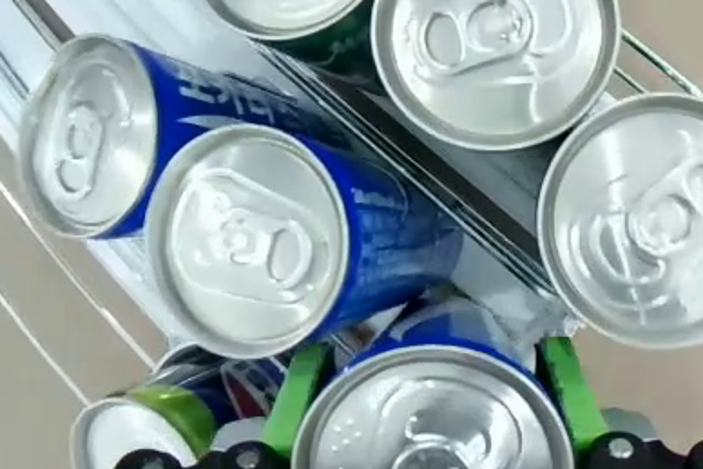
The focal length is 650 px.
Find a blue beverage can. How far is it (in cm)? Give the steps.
Pixel: (283, 236)
Edge pixels: (254, 126), (338, 328)
Size in pixels = sqrt((338 - 254)^2 + (328 - 126)^2) = 219 px
True size ≈ 4.6 cm
Distance from the camera = focal length * true size / size in pixels = 650 * 4.6 / 219 = 13.7 cm
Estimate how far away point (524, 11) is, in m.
0.131
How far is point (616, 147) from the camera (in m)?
0.128
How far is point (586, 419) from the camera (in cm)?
11.6
